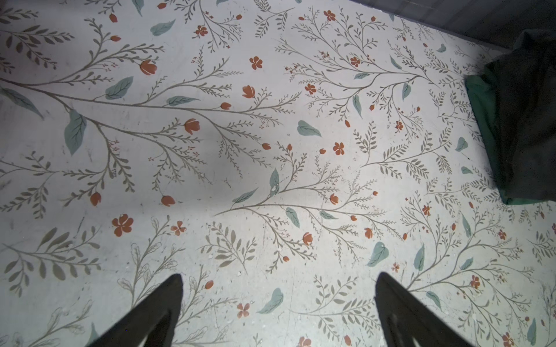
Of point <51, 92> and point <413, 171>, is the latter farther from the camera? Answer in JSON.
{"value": true}

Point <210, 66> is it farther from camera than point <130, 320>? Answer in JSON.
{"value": true}

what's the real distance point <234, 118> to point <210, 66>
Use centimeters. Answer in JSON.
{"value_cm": 6.5}

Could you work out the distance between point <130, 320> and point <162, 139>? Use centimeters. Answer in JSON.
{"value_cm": 16.4}

